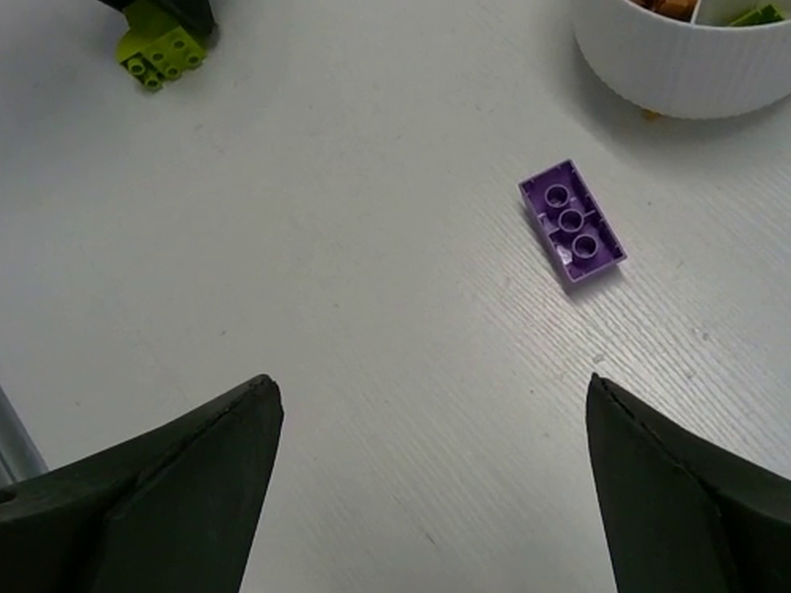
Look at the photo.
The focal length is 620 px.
Would turning the camera right reduce the error in centring the dish seen at [712, 61]?
Options: no | yes
=> yes
Assuming grippers parked at each side edge of the image and the closer one picks things up, will the left gripper pick up the lime brick seen at [159, 51]?
Options: yes | no
=> yes
Reading the picture like a line of English text, which of the purple brick seen at [571, 224] or the lime brick seen at [159, 51] would you reach last?
Options: the purple brick | the lime brick
=> the purple brick
After spinning the image a half circle, would the dish seen at [712, 61] lie left or right of centre?
Options: right | left
=> left
With scissors working down from the picture's top, which of the lime brick seen at [159, 51] or the purple brick seen at [571, 224] do they reach first?
Options: the purple brick | the lime brick
=> the lime brick
